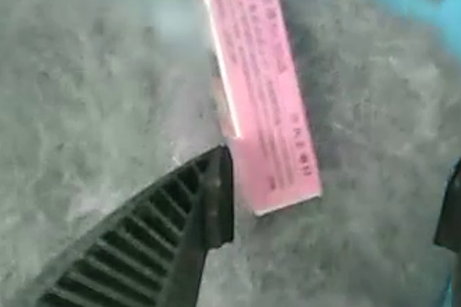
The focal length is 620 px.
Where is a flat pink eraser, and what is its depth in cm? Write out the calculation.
Pixel: (259, 93)
Edge pixels: (215, 93), (295, 75)
Apparent size = sqrt((295 - 215)^2 + (93 - 75)^2) = 82 px
Actual size ≈ 1.8 cm
Distance from the camera = focal length * actual size / apparent size = 620 * 1.8 / 82 = 13.6 cm
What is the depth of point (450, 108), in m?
0.154
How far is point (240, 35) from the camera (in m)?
0.129
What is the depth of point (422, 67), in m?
0.152
